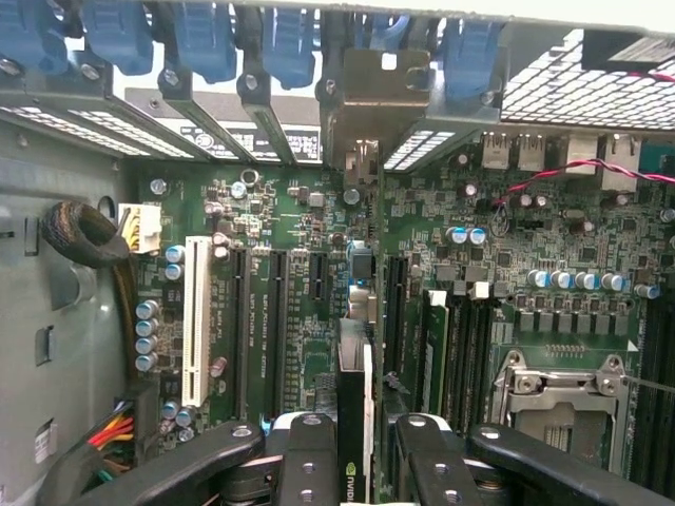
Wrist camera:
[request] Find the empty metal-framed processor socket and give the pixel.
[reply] 565,396
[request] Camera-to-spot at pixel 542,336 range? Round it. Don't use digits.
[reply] twenty-two centimetres
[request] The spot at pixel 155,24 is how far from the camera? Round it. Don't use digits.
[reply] ten centimetres
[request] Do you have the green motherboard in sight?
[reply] yep
